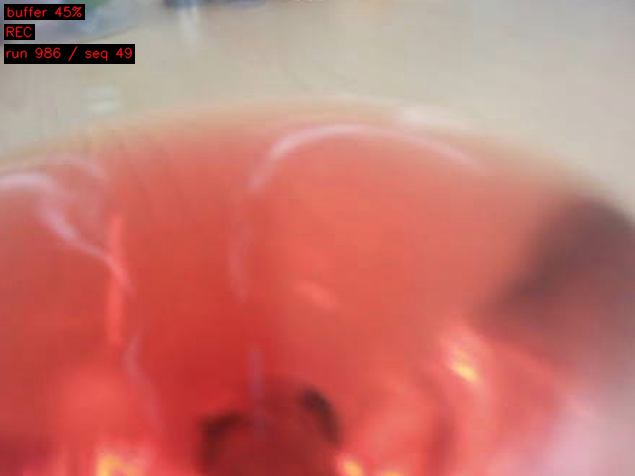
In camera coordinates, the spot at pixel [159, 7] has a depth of 79 centimeters.
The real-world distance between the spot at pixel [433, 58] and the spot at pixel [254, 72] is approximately 15 centimeters.
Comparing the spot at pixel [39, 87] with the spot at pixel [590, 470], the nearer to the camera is the spot at pixel [590, 470].
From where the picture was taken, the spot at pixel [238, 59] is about 58 centimeters away.
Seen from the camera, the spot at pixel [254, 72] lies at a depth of 54 centimeters.
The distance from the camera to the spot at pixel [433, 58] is 54 centimeters.
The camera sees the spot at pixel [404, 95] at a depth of 47 centimeters.
